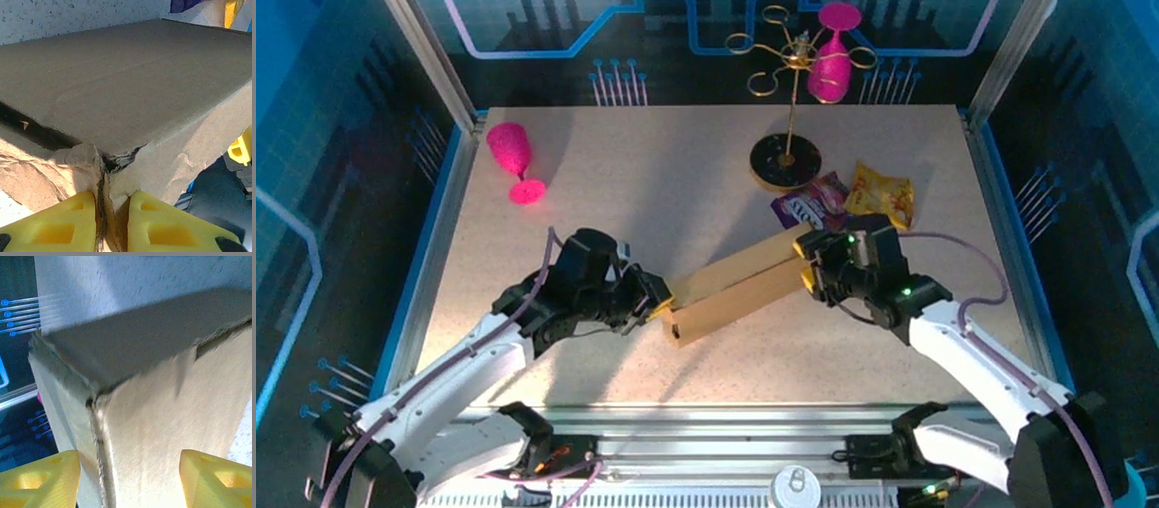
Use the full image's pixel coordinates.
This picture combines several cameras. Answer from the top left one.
Depth of the paper box seen at <114, 85> from the viewer? Reply in plain English. Maybe 12.7 cm.
Which way should you move, and how far in each direction, so you point directly at the paper box seen at <114, 85>? Reply in plain English. 0.1 cm to the right and 2.7 cm up to line up with the paper box seen at <114, 85>.
